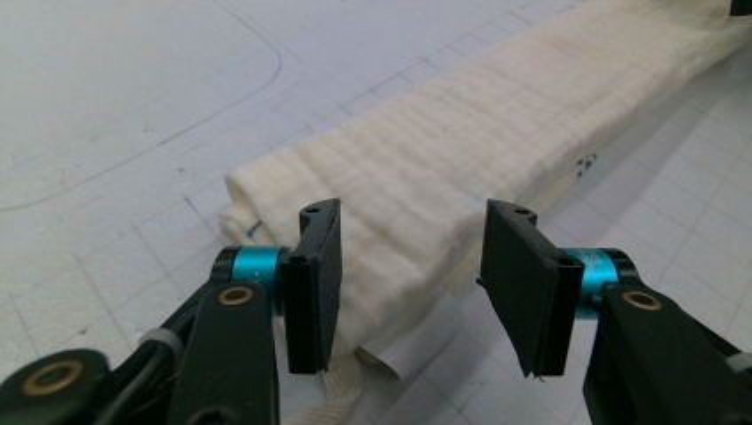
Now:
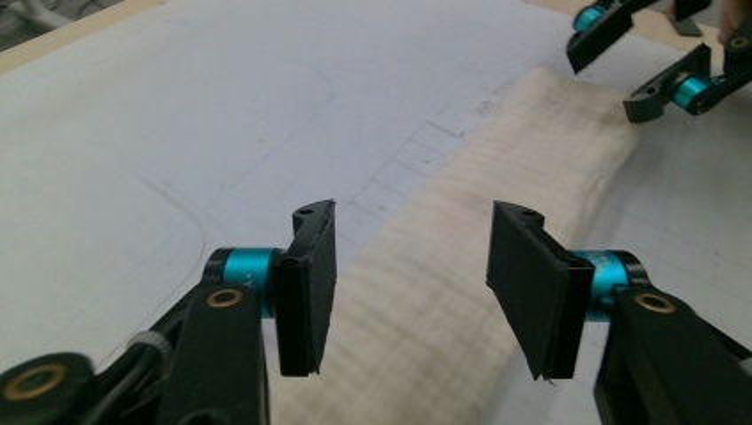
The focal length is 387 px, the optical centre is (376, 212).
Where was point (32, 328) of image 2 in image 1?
[120, 100]
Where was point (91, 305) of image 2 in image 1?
[171, 93]
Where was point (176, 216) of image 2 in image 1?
[256, 43]
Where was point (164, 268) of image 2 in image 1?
[240, 78]
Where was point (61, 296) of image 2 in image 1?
[146, 82]
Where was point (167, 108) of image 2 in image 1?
out of view
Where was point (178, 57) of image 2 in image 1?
out of view
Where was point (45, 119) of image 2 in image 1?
out of view
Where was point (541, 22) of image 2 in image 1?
out of view
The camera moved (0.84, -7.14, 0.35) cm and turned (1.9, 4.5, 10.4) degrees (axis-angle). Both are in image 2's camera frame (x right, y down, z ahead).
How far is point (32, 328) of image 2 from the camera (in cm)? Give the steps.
In image 1: (120, 100)
Lens distortion: small
Corrected for the turn = (120, 100) rotated by (-1.9, -4.5, -10.4) degrees = (60, 161)
Shift in y = 161 - 328 = -167 px
Pixels from centre = 161 - 212 = -51 px
Depth = (focal length × move down - pixels from centre × move ahead) / shift = (387 × (-7.14) - (-51) × 0.35) / (-167) = (-2763.18 - (-17.85)) / (-167) = -2745.33 / (-167) = 16.4 cm
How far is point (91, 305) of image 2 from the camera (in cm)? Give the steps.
In image 1: (171, 93)
Lens distortion: small
Corrected for the turn = (171, 93) rotated by (-1.9, -4.5, -10.4) degrees = (114, 145)
Shift in y = 145 - 305 = -160 px
Pixels from centre = 145 - 212 = -67 px
Depth = (focal length × move down - pixels from centre × move ahead) / shift = (387 × (-7.14) - (-67) × 0.35) / (-160) = (-2763.18 - (-23.45)) / (-160) = -2739.73 / (-160) = 17.1 cm
